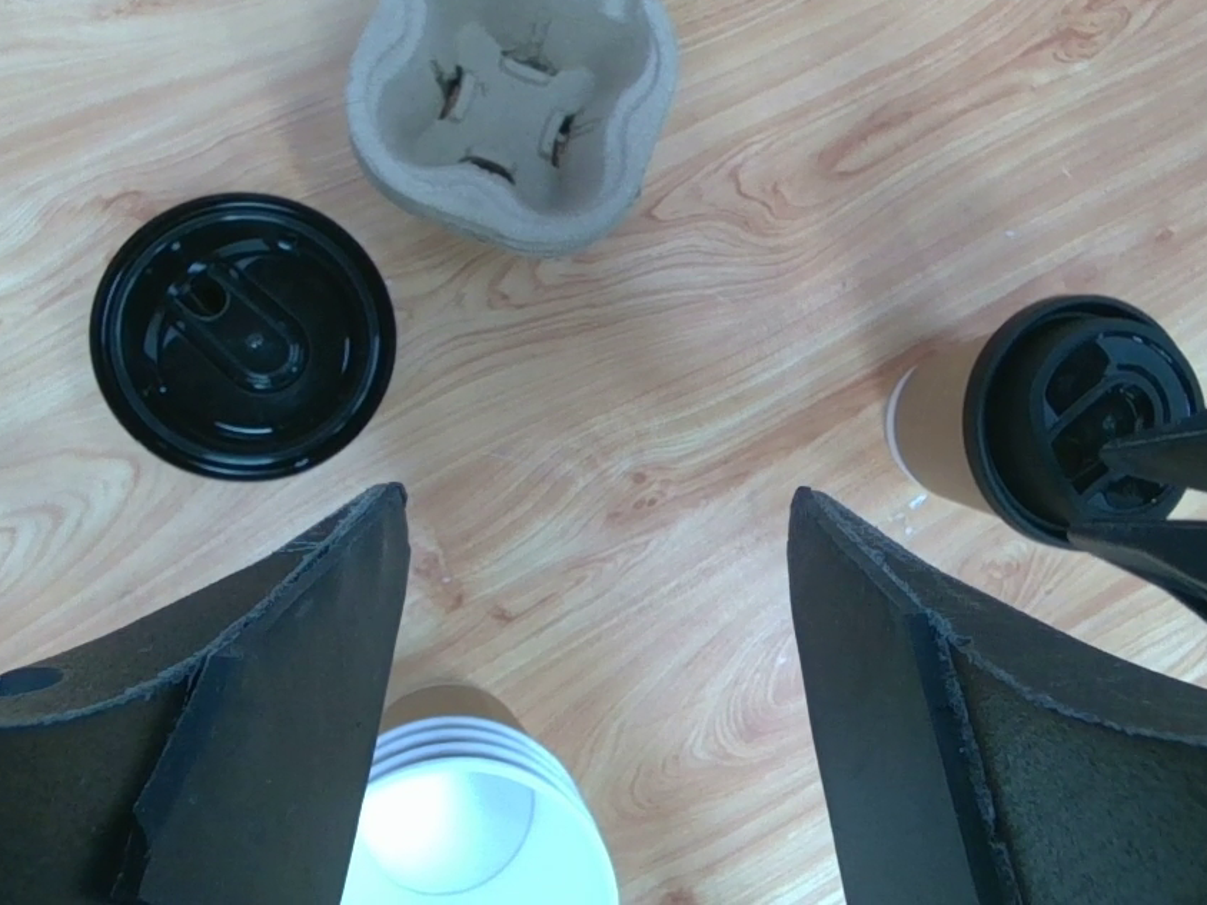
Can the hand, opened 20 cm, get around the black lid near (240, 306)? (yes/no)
Yes.
